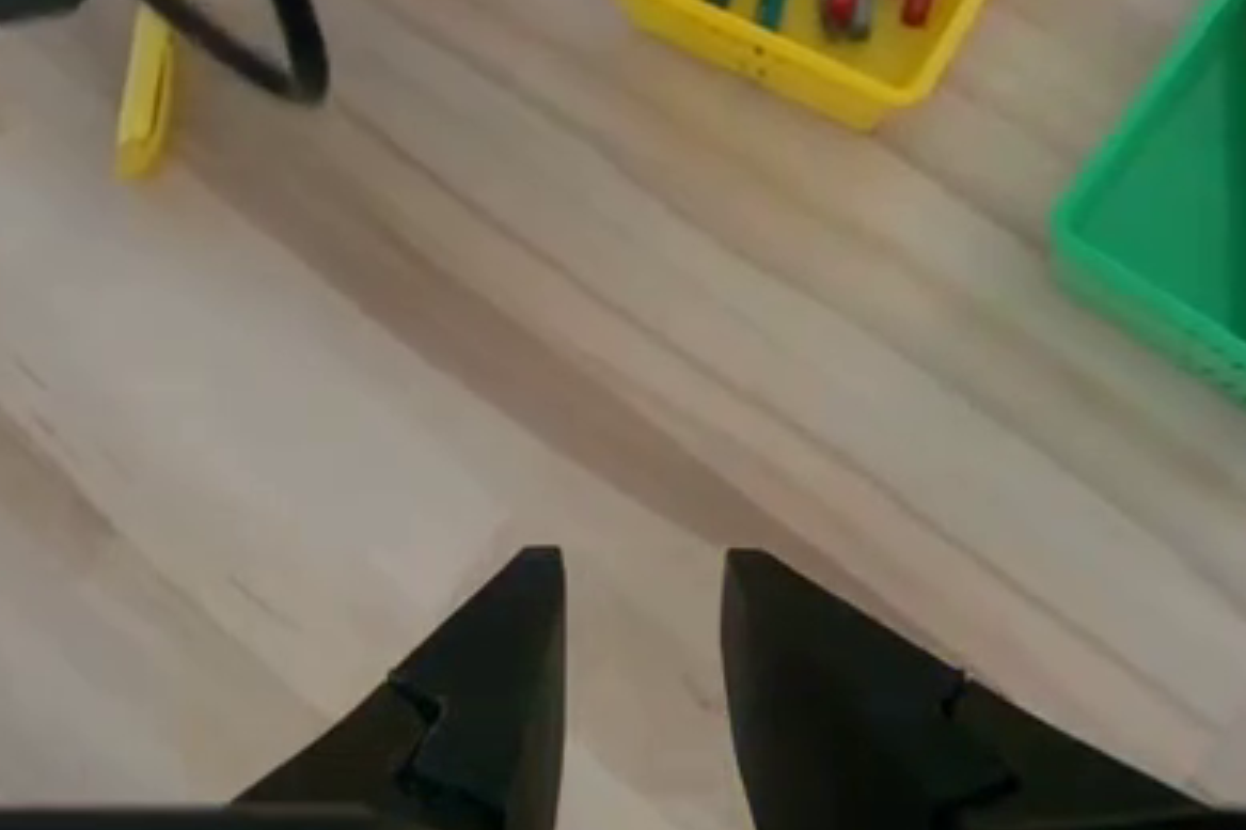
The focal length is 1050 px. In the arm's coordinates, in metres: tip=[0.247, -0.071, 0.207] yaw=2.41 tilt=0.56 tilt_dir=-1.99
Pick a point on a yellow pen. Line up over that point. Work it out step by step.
Yellow pen: pixel (148, 84)
Where the gripper would land: (724, 590)
Error right in the image ≈ -0.194 m
Error up in the image ≈ 0.176 m
Image right, in the arm's axes = (cos(yaw), sin(yaw)) = (cos(2.41), sin(2.41)) = (-0.744, 0.668)
Image up, in the arm's axes = (-sin(yaw), cos(yaw)) = (-0.668, -0.744)
Move = error right · image right + error up · image up = -0.194 · (-0.744, 0.668) + 0.176 · (-0.668, -0.744) = (0.027, -0.261) m
Goal = tip + move = (0.247, -0.071) + (0.027, -0.261) = (0.274, -0.332) m
Length of the move = √(0.027² + (-0.261)²) = 0.262 m
Lined up before the move (within 0.02 m)? 0.262 ≥ 0.02, so no
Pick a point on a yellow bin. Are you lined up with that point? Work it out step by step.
Yellow bin: pixel (853, 81)
Where the gripper would land: (724, 590)
Error right in the image ≈ 0.041 m
Error up in the image ≈ 0.134 m
Image right, in the arm's axes = (cos(yaw), sin(yaw)) = (cos(2.41), sin(2.41)) = (-0.744, 0.668)
Image up, in the arm's axes = (-sin(yaw), cos(yaw)) = (-0.668, -0.744)
Move = error right · image right + error up · image up = 0.041 · (-0.744, 0.668) + 0.134 · (-0.668, -0.744) = (-0.120, -0.072) m
Goal = tip + move = (0.247, -0.071) + (-0.120, -0.072) = (0.127, -0.143) m
Length of the move = √((-0.120)² + (-0.072)²) = 0.140 m
Lined up (within 0.02 m)? 0.140 ≥ 0.02, so no
